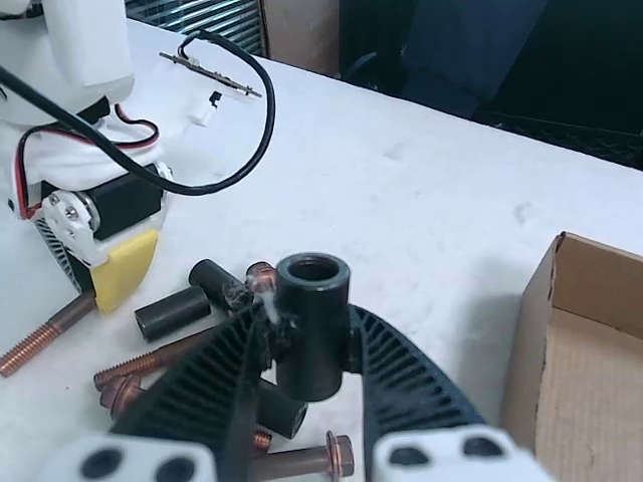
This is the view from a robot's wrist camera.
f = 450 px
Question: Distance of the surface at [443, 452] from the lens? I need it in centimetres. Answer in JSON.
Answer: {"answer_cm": 7.5}

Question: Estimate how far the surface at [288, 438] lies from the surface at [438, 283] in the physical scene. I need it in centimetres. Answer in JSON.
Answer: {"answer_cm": 12.6}

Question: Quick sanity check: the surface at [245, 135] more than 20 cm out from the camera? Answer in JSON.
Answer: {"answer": true}

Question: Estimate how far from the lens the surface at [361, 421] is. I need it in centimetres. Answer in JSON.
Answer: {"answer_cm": 20.6}

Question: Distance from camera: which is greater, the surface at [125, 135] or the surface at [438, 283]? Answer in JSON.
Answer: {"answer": "surface at [438, 283]"}

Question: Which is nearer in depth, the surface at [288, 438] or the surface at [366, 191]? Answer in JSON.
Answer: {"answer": "surface at [288, 438]"}

